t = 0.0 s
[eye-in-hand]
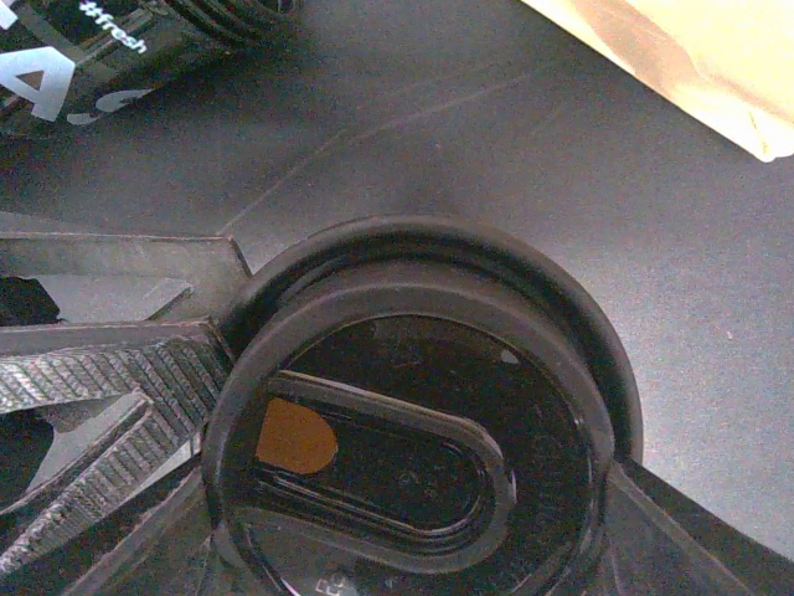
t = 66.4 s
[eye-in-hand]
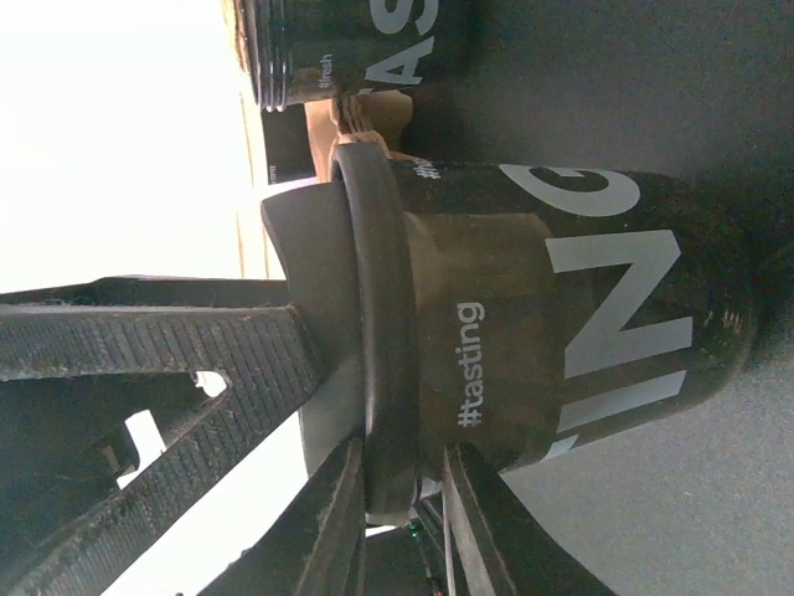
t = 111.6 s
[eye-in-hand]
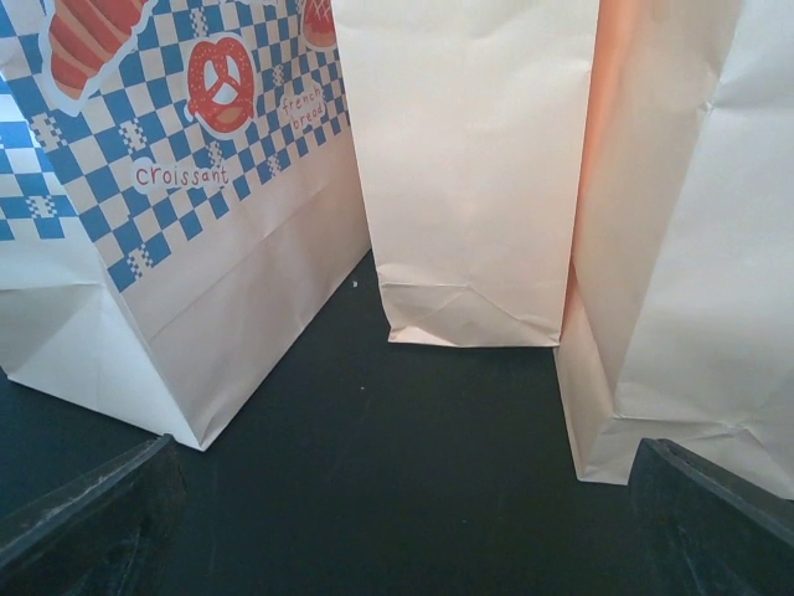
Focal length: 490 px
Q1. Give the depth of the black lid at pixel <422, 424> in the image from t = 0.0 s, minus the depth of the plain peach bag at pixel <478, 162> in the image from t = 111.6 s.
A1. -15.8 cm

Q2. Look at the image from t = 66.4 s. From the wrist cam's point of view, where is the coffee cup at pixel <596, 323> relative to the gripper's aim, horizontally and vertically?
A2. 3.7 cm right, 2.6 cm up

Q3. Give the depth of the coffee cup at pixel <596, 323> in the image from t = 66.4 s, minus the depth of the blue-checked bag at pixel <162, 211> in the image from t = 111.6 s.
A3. -12.3 cm

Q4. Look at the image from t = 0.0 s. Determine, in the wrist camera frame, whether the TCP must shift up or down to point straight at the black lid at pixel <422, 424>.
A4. up

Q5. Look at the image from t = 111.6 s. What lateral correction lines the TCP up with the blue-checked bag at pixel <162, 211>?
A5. 11.0 cm left

